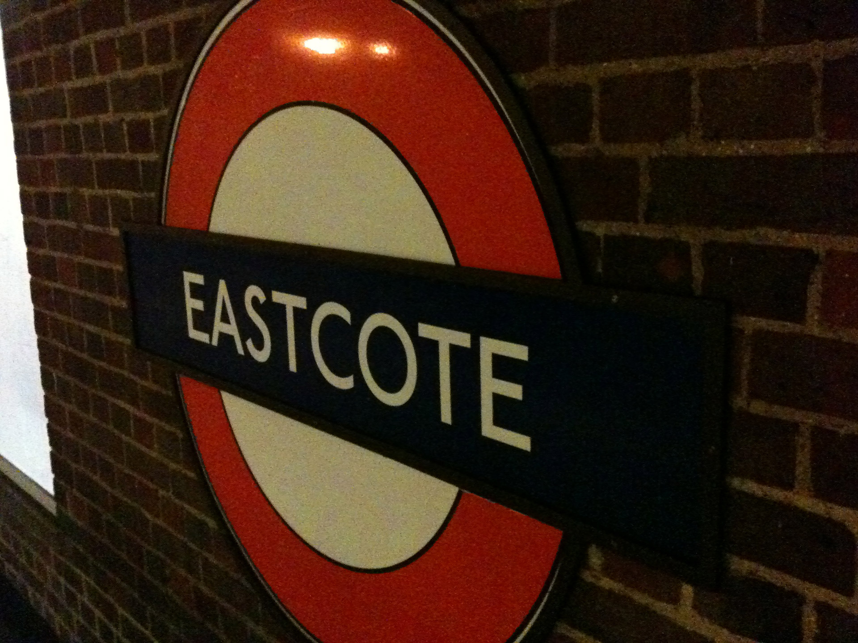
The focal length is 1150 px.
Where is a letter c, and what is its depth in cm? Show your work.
Pixel: (315, 342)
Endpoints: (325, 302), (333, 386)
Size in pixels = sqrt((333 - 325)^2 + (386 - 302)^2) = 84 px
Physical size ≈ 10.8 cm
Depth = focal length * physical size / size in pixels = 1150 * 10.8 / 84 = 147.9 cm
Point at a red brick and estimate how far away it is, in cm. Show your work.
Pixel: (758, 102)
Endpoints: (702, 105), (812, 99)
Size in pixels = sqrt((812 - 702)^2 + (105 - 99)^2) = 110 px
Physical size ≈ 10.6 cm
Depth = focal length * physical size / size in pixels = 1150 * 10.6 / 110 = 110.8 cm
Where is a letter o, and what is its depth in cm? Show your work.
Pixel: (408, 359)
Endpoints: (376, 313), (400, 406)
Size in pixels = sqrt((400 - 376)^2 + (406 - 313)^2) = 96 px
Physical size ≈ 11.6 cm
Depth = focal length * physical size / size in pixels = 1150 * 11.6 / 96 = 139.0 cm
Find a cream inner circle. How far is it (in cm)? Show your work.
Pixel: (350, 215)
Endpoints: (312, 106), (354, 565)
Size in pixels = sqrt((354 - 312)^2 + (565 - 106)^2) = 461 px
Physical size ≈ 60.8 cm
Depth = focal length * physical size / size in pixels = 1150 * 60.8 / 461 = 151.7 cm
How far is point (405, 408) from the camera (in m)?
1.39
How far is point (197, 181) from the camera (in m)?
1.69
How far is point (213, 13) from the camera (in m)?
1.60
